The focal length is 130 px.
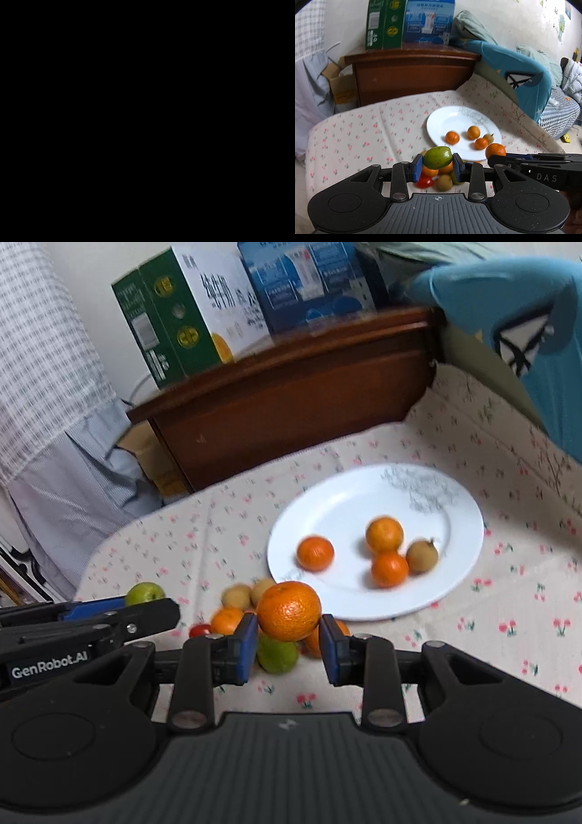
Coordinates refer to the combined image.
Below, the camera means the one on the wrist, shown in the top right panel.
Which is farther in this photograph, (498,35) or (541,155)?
(498,35)

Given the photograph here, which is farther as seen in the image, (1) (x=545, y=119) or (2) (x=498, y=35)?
(2) (x=498, y=35)

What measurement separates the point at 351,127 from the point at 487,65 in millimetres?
499

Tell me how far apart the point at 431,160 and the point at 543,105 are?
14.33 inches

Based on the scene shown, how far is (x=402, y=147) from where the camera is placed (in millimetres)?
288

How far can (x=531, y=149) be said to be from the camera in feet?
1.09

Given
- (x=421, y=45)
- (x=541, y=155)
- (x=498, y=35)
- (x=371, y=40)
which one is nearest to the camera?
(x=541, y=155)

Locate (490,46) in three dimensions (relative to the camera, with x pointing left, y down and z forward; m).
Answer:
(-0.196, -0.298, 0.423)

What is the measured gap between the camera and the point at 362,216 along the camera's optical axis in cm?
4.1

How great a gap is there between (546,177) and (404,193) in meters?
0.12

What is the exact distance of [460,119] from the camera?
1.294 ft

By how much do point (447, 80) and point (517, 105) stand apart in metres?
0.28

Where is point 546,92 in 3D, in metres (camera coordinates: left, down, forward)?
(-0.303, -0.090, 0.279)

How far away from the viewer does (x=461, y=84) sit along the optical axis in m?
0.54

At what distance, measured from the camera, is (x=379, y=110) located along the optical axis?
370 millimetres

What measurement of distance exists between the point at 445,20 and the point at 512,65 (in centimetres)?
39.4

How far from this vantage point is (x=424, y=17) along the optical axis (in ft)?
1.61

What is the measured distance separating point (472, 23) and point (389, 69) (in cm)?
43.8

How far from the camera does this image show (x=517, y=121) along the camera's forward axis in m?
0.37

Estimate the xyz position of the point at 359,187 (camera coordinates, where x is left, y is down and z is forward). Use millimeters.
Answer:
(45, 36, 61)

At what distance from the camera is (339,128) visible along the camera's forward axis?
0.29 metres

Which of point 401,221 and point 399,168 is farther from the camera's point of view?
point 399,168

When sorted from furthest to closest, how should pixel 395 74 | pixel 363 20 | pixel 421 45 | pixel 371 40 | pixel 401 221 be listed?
pixel 363 20, pixel 421 45, pixel 395 74, pixel 371 40, pixel 401 221
